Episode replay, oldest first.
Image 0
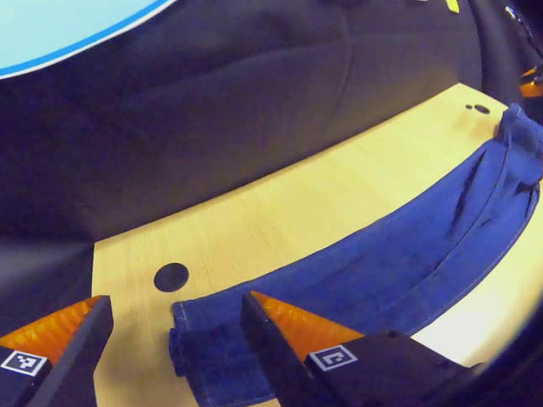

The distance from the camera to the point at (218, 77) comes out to 9 inches.
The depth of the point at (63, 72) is 6 inches.
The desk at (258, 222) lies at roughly 16 inches from the camera.
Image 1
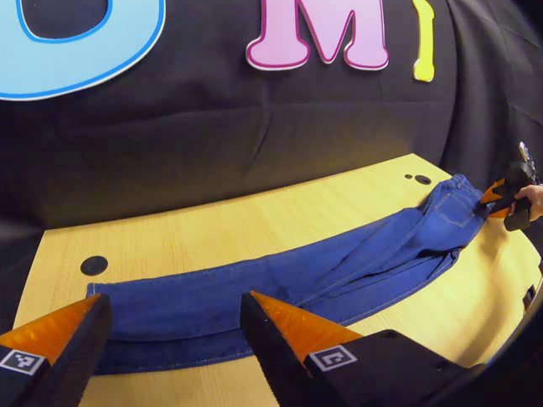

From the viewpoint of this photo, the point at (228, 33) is 11 inches away.
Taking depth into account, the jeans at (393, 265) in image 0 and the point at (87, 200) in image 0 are 16 inches apart.
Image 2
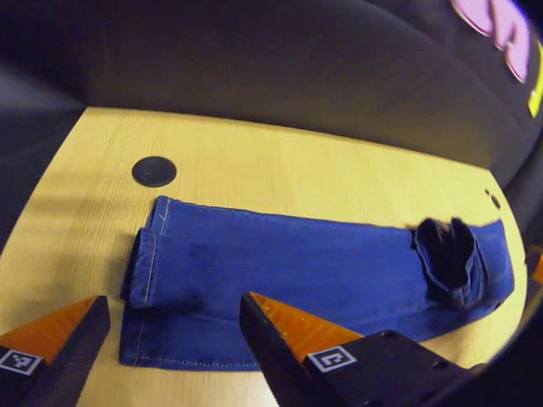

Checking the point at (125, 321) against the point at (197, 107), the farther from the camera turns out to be the point at (197, 107).
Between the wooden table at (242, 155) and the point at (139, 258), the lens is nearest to the point at (139, 258).
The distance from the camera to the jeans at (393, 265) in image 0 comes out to 13 inches.
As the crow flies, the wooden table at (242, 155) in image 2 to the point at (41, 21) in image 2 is 12 inches.
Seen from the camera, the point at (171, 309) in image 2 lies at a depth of 7 inches.
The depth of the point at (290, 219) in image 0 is 16 inches.
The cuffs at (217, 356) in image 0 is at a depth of 10 inches.
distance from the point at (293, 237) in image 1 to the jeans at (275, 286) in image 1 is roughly 5 inches
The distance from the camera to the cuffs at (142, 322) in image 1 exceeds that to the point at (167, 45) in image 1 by 2 inches.
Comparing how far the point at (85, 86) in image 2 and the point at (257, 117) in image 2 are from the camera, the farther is the point at (257, 117) in image 2.
